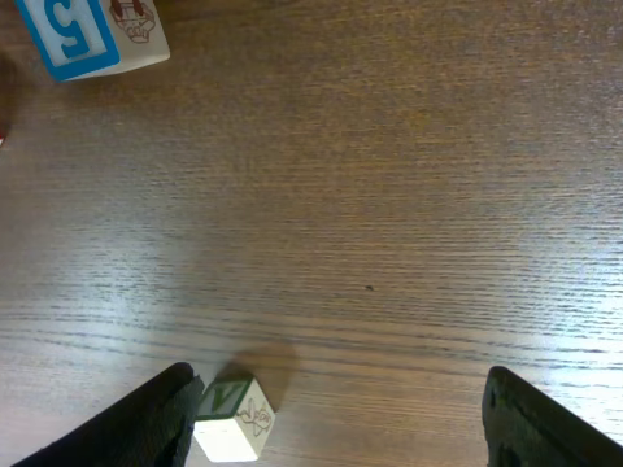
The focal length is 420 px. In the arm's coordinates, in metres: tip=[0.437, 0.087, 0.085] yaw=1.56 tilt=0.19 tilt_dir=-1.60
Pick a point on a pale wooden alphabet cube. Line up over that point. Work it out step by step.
Pale wooden alphabet cube: at (97, 36)
Going straight down, the gripper lands at: (381, 227)
Offset right in the picture ≈ -0.091 m
Offset up in the picture ≈ 0.072 m
Picture right, in the arm's axes = (cos(yaw), sin(yaw)) = (cos(1.56), sin(1.56)) = (0.011, 1.000)
Picture up, in the arm's axes = (-sin(yaw), cos(yaw)) = (-1.000, 0.011)
Move = offset right × picture right + offset up × picture up = -0.091 × (0.011, 1.000) + 0.072 × (-1.000, 0.011) = (-0.073, -0.090) m
Goal = tip + move = (0.437, 0.087) + (-0.073, -0.090) = (0.364, -0.003) m
Distance to move = √((-0.073)² + (-0.090)²) = 0.116 m
Already lined up (within 0.02 m)? 0.116 ≥ 0.02, so no
